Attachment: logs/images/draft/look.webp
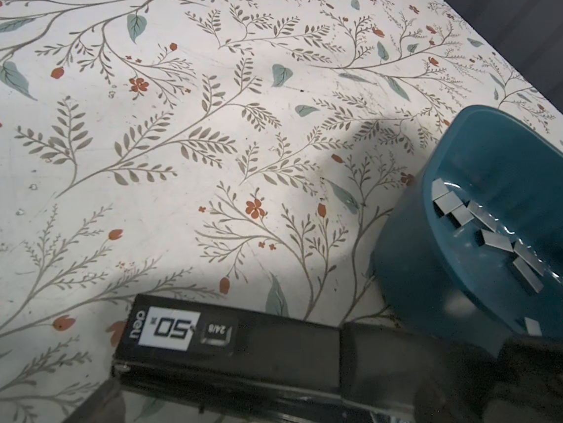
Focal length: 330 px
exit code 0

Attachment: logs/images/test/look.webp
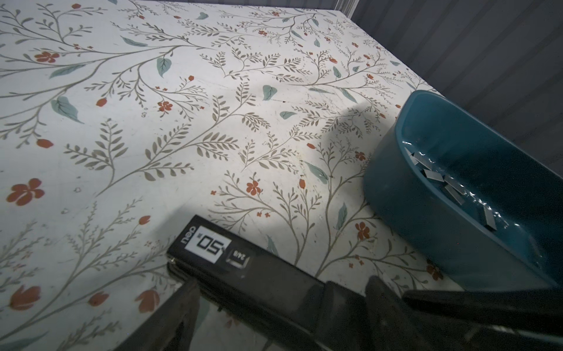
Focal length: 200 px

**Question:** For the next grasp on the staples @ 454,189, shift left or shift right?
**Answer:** Right

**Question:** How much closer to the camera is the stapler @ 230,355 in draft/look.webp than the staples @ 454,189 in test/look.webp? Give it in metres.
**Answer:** 0.121 m

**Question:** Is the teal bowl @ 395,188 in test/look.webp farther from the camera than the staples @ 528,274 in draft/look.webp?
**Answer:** Nope

